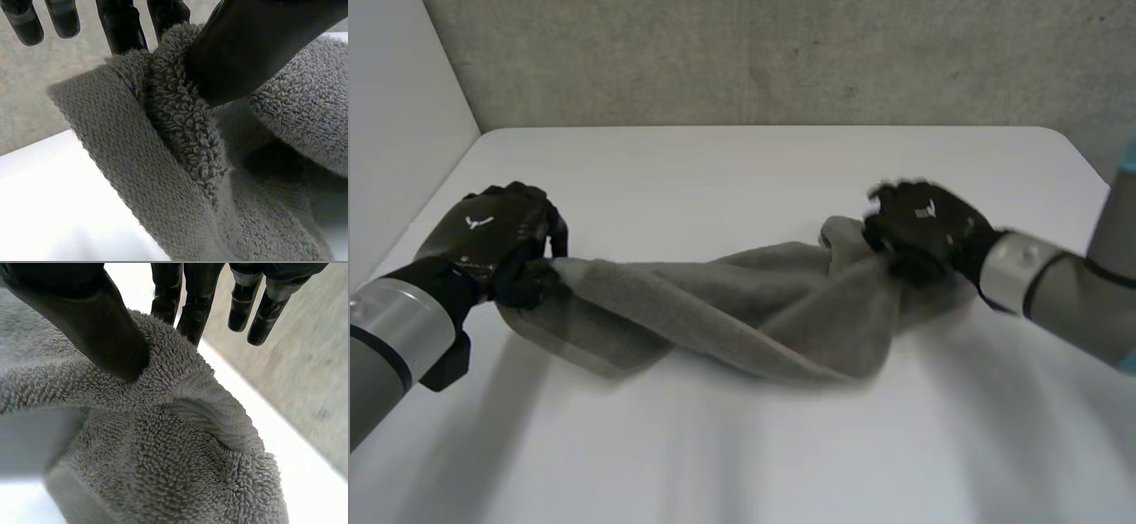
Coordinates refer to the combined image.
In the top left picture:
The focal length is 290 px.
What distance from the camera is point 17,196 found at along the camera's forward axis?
45.7 centimetres

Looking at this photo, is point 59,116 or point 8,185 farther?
point 59,116

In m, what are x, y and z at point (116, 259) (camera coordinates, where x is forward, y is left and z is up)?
(0.304, 0.060, -0.134)

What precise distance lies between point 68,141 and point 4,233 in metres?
0.272

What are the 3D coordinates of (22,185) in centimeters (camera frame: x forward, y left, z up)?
(48.7, 25.9, -9.5)

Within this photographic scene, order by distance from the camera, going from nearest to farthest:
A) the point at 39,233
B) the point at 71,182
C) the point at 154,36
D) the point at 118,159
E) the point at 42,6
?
1. the point at 118,159
2. the point at 39,233
3. the point at 71,182
4. the point at 42,6
5. the point at 154,36

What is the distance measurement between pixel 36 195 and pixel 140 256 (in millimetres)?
234

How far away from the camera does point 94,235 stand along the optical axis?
34.0cm

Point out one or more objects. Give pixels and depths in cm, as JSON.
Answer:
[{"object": "towel", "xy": [177, 126], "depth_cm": 9.5}]

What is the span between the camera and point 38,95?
2.133 feet

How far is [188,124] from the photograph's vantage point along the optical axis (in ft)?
0.314

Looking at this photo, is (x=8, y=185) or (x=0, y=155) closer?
(x=8, y=185)

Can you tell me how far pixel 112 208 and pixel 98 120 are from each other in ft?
1.018

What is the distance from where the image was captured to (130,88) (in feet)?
0.311

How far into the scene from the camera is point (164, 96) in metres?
0.095

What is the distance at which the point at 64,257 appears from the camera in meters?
0.321

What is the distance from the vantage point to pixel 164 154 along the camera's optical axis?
0.096 metres

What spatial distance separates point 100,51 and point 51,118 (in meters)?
0.199
